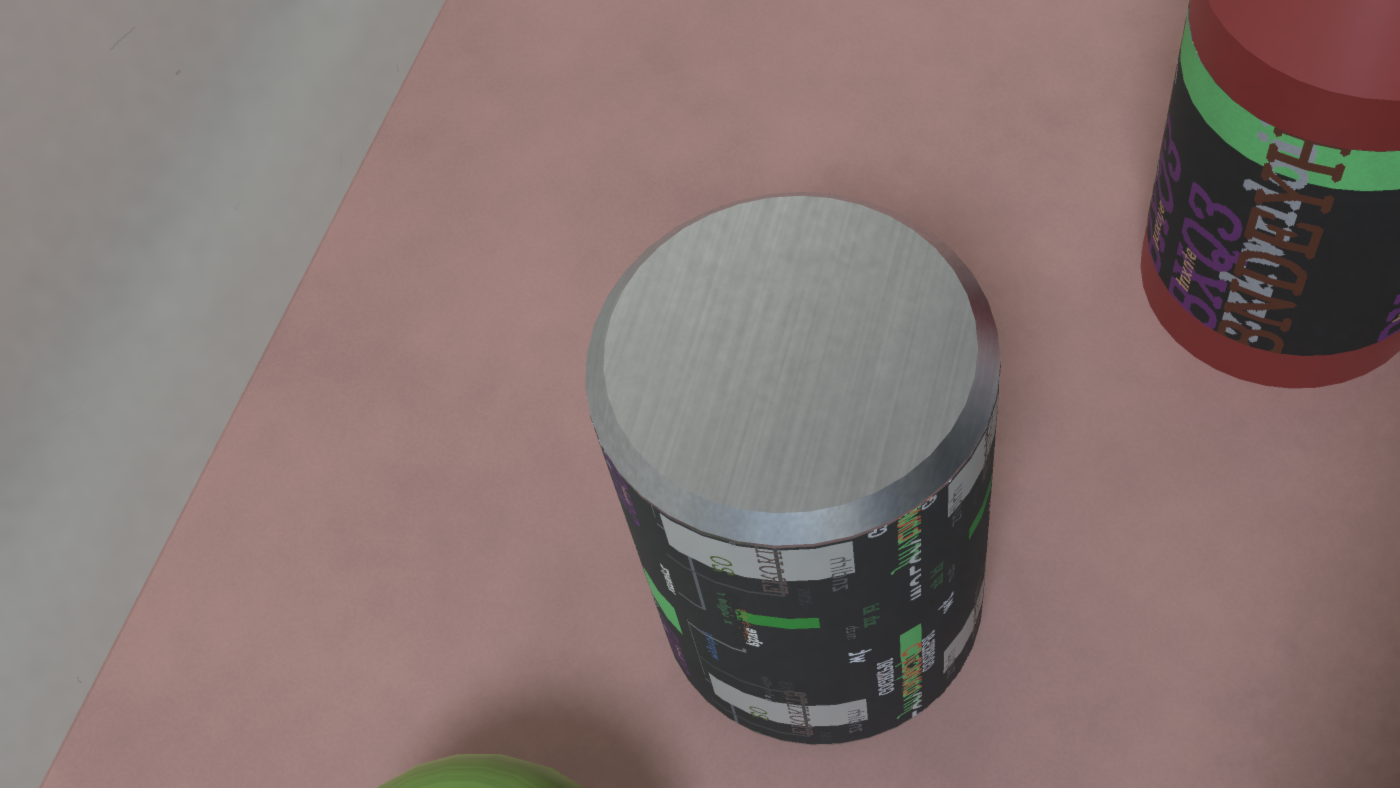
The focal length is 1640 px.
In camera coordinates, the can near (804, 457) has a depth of 27.7 centimeters.
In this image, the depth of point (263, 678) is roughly 38.9 centimeters.
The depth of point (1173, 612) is 37.1 centimeters.
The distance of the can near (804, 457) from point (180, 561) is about 19.9 centimeters.
